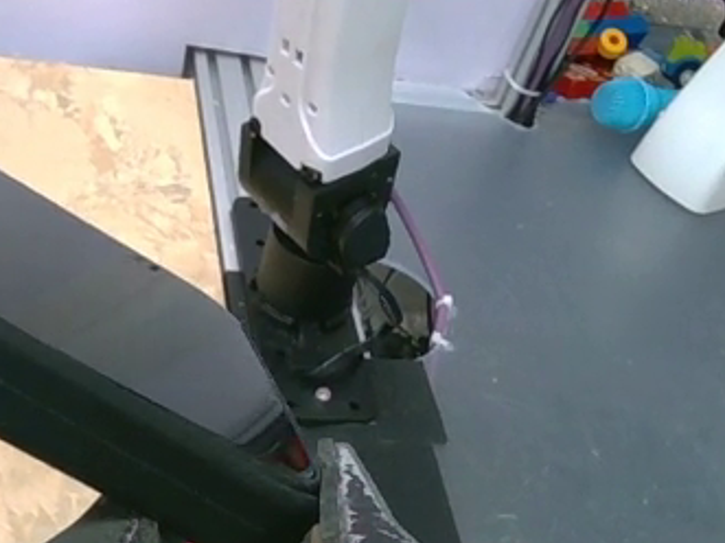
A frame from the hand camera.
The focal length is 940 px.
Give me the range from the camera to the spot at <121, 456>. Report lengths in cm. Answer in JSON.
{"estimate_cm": 10.3}
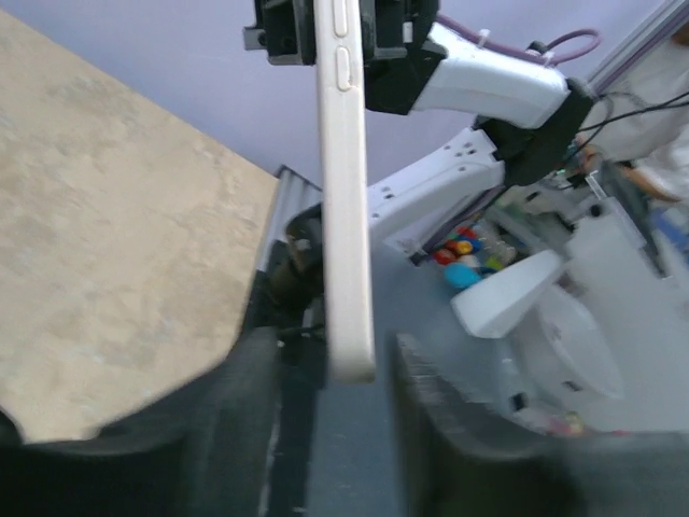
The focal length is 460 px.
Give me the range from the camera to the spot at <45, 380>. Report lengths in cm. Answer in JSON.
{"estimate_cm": 39.5}
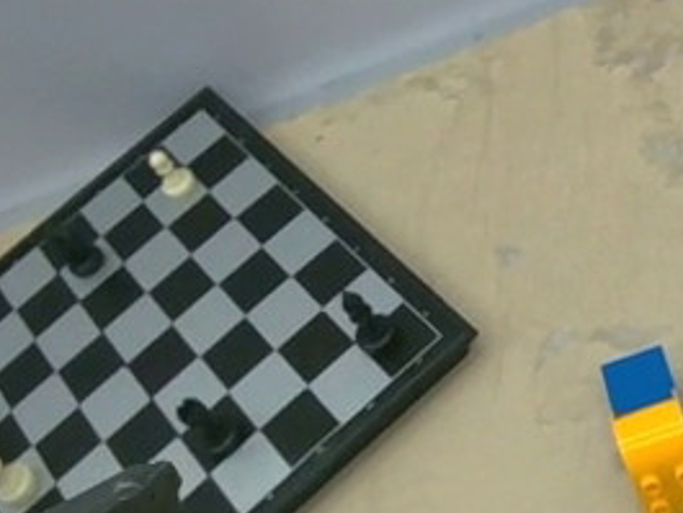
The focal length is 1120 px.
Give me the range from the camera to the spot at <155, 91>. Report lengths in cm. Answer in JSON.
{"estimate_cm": 81.0}
